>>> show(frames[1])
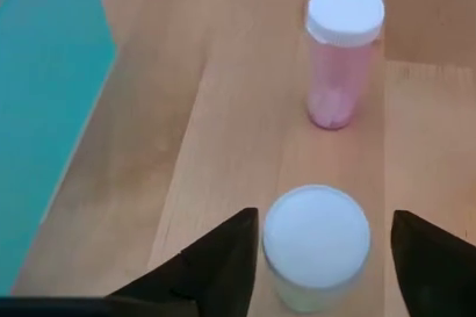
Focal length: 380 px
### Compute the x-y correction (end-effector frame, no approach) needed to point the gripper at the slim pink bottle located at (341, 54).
0.007 m right; 0.046 m up.

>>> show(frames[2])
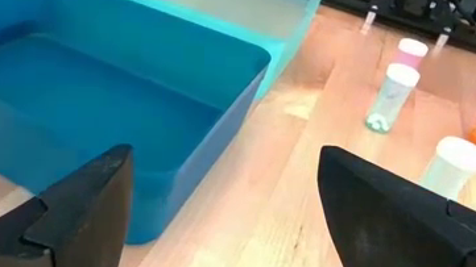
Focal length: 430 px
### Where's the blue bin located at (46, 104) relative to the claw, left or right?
Left.

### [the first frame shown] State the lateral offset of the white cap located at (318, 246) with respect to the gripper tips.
0.004 m left.

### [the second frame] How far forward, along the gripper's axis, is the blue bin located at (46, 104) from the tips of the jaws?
0.231 m.

